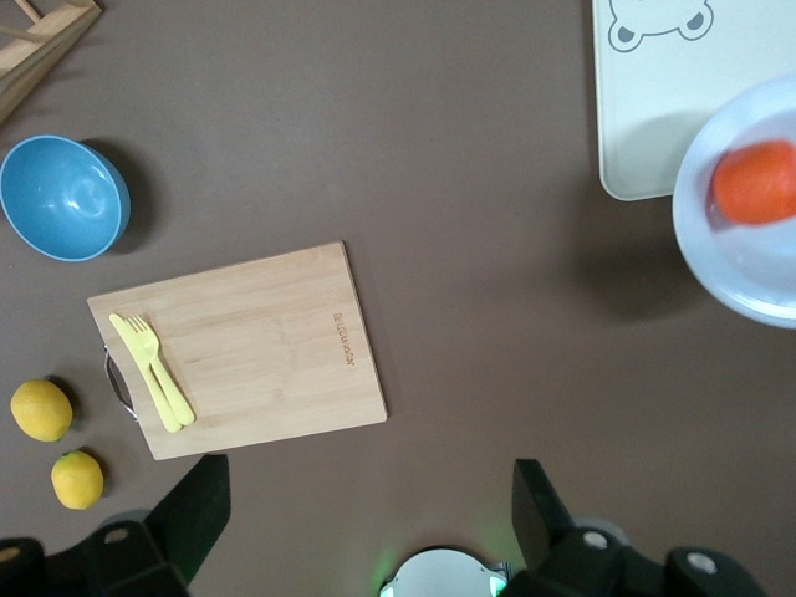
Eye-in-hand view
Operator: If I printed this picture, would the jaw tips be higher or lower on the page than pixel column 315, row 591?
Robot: higher
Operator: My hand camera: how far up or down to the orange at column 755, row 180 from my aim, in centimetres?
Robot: 14.8 up
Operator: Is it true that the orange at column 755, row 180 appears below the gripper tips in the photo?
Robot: no
